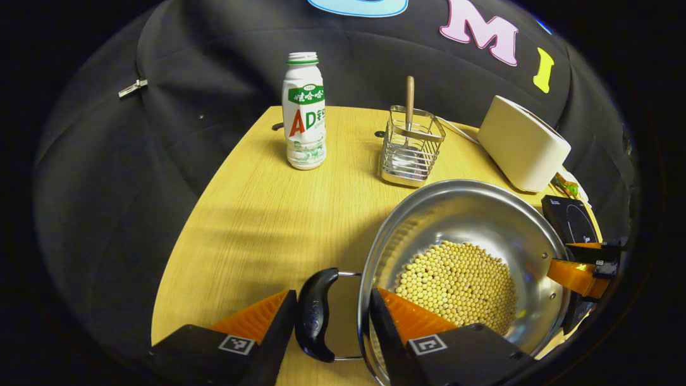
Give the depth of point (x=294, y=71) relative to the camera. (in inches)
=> around 8 inches
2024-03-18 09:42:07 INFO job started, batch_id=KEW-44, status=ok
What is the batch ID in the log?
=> It is KEW-44.
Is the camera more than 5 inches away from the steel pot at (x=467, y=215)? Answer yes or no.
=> yes
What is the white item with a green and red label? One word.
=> Bottle
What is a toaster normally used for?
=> It is used for browning slices of bread.
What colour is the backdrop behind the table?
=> The backdrop is black.
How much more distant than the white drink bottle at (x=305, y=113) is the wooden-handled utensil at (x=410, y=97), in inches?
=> around 2 inches
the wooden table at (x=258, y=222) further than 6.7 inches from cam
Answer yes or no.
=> yes
